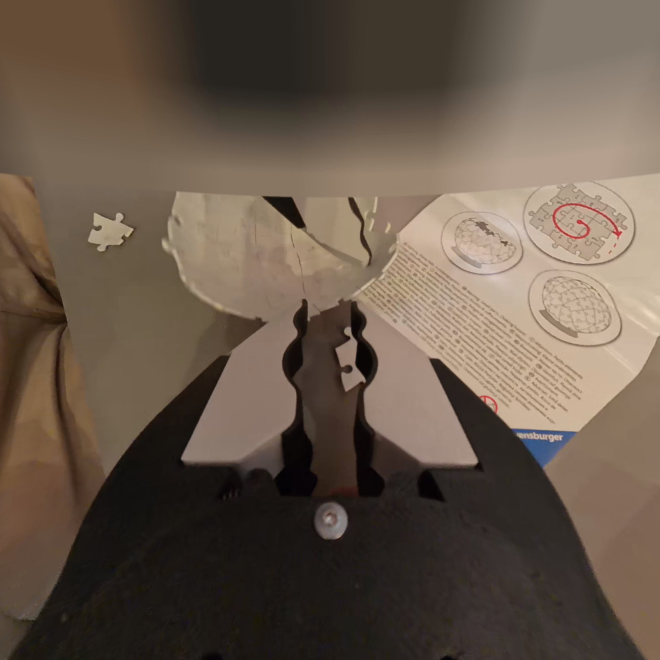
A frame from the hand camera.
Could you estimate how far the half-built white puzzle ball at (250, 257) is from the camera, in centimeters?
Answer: 14.6 cm.
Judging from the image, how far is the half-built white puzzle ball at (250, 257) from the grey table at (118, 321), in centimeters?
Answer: 12.3 cm.
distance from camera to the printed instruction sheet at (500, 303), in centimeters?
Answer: 16.9 cm.
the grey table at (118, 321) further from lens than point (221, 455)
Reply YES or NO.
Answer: YES.
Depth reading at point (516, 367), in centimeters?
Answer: 15.8 cm.
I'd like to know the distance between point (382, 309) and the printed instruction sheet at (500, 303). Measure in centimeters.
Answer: 7.1 cm.
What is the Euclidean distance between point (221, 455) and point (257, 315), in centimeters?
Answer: 7.5 cm.
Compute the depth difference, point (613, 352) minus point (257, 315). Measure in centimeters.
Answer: 2.4 cm.
